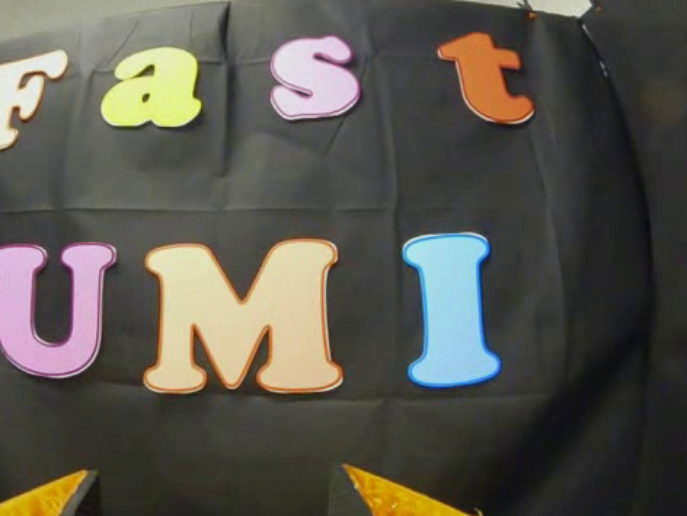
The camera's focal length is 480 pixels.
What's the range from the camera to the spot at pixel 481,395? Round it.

roughly 79 centimetres

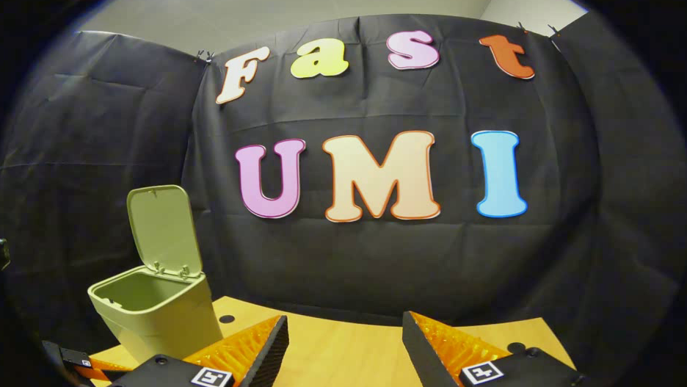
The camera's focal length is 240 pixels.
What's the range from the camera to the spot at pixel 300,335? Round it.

roughly 57 centimetres

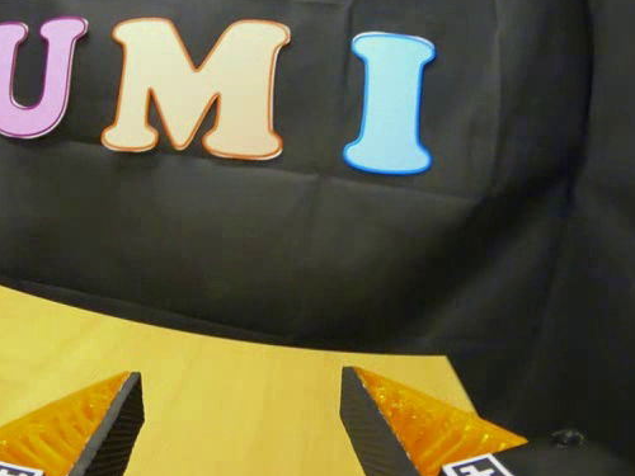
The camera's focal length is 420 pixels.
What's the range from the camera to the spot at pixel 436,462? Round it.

roughly 9 centimetres

